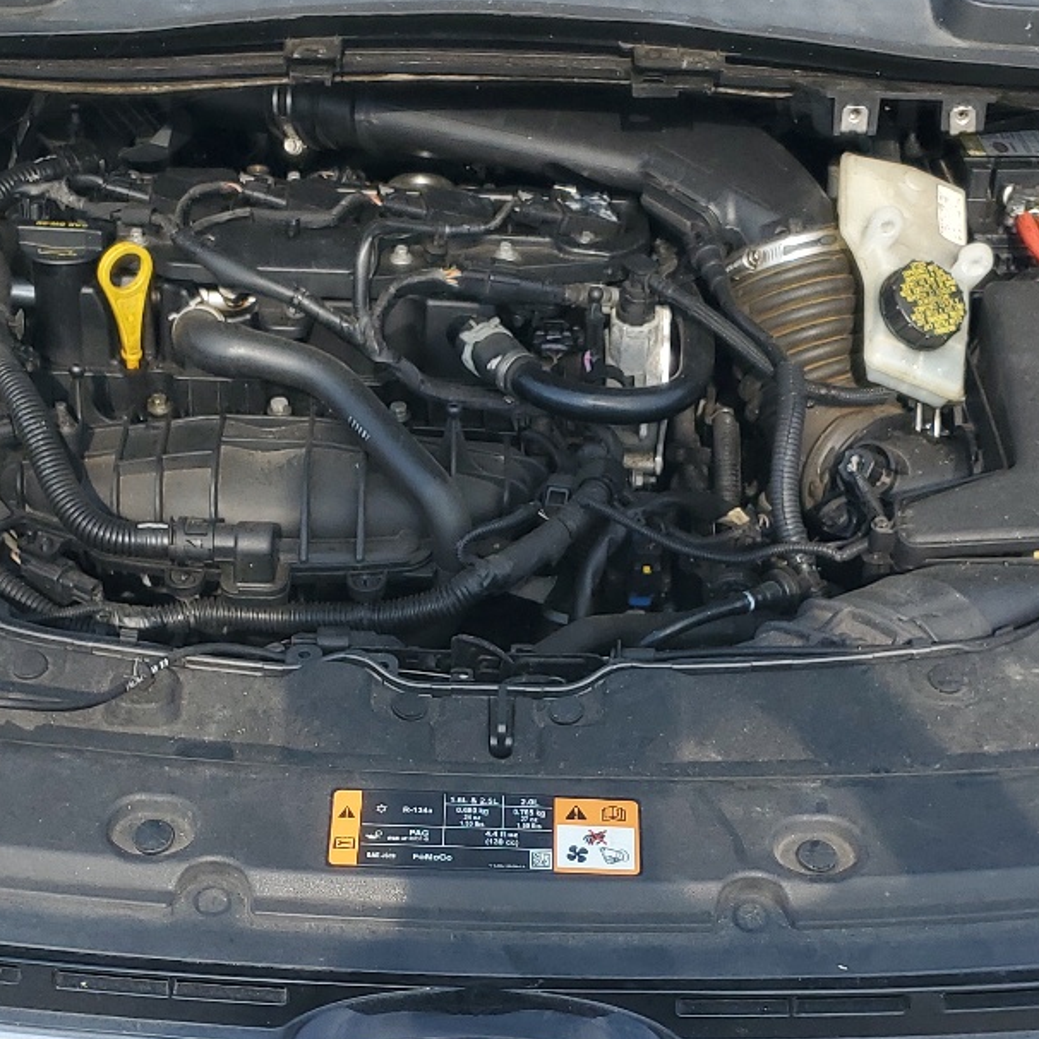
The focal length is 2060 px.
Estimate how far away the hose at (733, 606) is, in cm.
125.8
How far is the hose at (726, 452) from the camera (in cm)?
141.7
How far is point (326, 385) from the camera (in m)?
1.24
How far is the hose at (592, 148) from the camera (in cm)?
144.4
